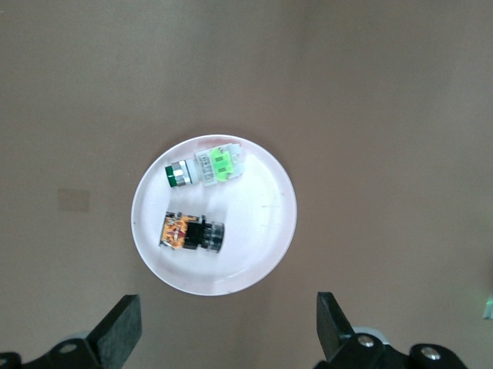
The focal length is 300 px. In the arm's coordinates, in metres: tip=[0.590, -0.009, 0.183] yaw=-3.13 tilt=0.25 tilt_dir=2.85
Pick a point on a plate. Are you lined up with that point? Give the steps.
Plate: pixel (262, 207)
Where the gripper would land: (202, 222)
Gap right in the image ≈ 0.073 m
Gap up in the image ≈ 0.005 m
Image right, in the arm's axes = (cos(yaw), sin(yaw)) = (cos(-3.13), sin(-3.13)) = (-1.000, -0.012)
Image up, in the arm's axes = (-sin(yaw), cos(yaw)) = (0.012, -1.000)
Move = gap right × image right + gap up × image up = 0.073 × (-1.000, -0.012) + 0.005 × (0.012, -1.000) = (-0.073, -0.006) m
New position = tip + move = (0.590, -0.009) + (-0.073, -0.006) = (0.517, -0.015) m
Length of the move = √((-0.073)² + (-0.006)²) = 0.073 m
Lined up (within 0.02 m)? 0.073 ≥ 0.02, so no
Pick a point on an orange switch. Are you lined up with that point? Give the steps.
Orange switch: pixel (193, 232)
Where the gripper would land: (202, 222)
Gap right in the image ≈ -0.010 m
Gap up in the image ≈ -0.009 m
Image right, in the arm's axes = (cos(yaw), sin(yaw)) = (cos(-3.13), sin(-3.13)) = (-1.000, -0.012)
Image up, in the arm's axes = (-sin(yaw), cos(yaw)) = (0.012, -1.000)
Move = gap right × image right + gap up × image up = -0.010 × (-1.000, -0.012) + (-0.009) × (0.012, -1.000) = (0.010, 0.009) m
New position = tip + move = (0.590, -0.009) + (0.010, 0.009) = (0.600, 0.000) m
Length of the move = √(0.010² + 0.009²) = 0.013 m
Lined up (within 0.02 m)? 0.013 < 0.02, so yes
